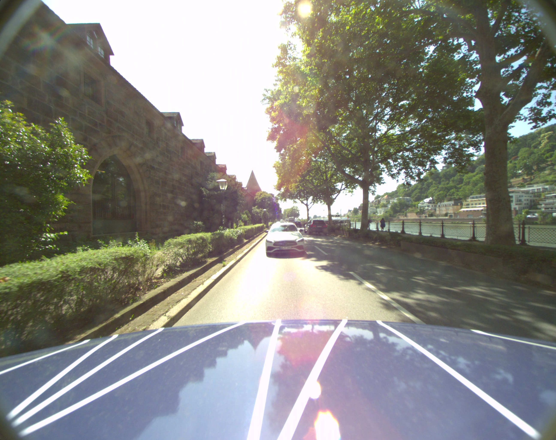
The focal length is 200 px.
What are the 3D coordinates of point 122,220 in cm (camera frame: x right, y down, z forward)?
(-869, -11, 1086)

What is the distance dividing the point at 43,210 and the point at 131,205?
7.35m

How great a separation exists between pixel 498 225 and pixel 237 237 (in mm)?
10954

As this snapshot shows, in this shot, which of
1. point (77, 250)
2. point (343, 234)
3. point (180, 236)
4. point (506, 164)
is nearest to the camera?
point (77, 250)

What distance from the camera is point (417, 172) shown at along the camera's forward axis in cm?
2265

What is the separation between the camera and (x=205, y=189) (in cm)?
1954

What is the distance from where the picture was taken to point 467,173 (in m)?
16.6

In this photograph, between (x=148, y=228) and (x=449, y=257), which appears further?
(x=148, y=228)

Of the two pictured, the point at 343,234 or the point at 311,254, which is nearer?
the point at 311,254

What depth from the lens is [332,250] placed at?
35.1 ft

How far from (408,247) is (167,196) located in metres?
15.4

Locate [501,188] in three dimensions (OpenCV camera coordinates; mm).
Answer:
(8130, -1230, 7145)

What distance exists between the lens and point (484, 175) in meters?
7.52

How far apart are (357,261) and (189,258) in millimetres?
6068

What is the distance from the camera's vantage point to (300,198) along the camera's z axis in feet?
174

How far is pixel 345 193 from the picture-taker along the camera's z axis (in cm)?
3804

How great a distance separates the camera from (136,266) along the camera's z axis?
3360 millimetres

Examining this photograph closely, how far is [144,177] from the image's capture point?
38.7ft

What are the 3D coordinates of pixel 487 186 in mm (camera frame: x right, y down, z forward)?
(7974, -1374, 7463)

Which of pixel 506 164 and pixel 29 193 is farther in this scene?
pixel 506 164

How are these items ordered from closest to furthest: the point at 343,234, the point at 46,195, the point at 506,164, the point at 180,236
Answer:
the point at 46,195 < the point at 506,164 < the point at 180,236 < the point at 343,234

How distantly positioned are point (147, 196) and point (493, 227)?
16979 millimetres

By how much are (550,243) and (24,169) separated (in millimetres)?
19372
